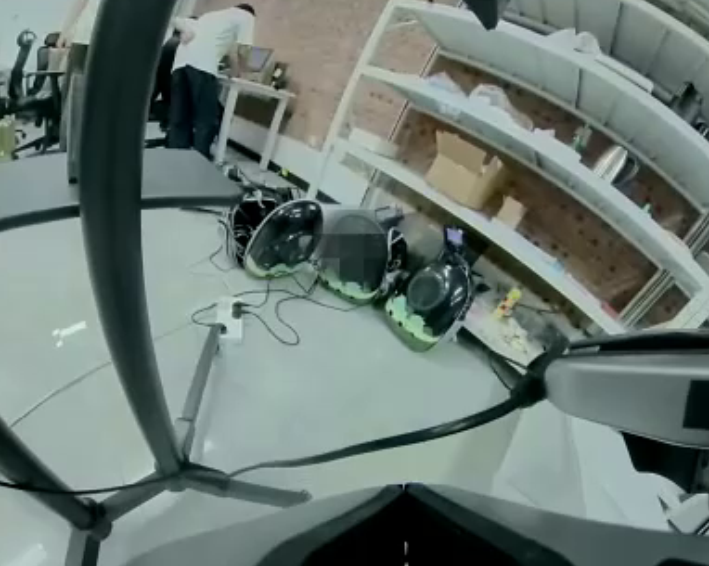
1. distance camera the surface at (581, 149)
(Unit: centimeters)
approx. 117.1 centimeters
2. in the picture how much farther away the surface at (221, 336) is than the surface at (171, 412)
(Unit: centimeters)
approx. 24.8 centimeters
3. What distance is the surface at (507, 386) from the camera at in centimeters?
approx. 125.4 centimeters
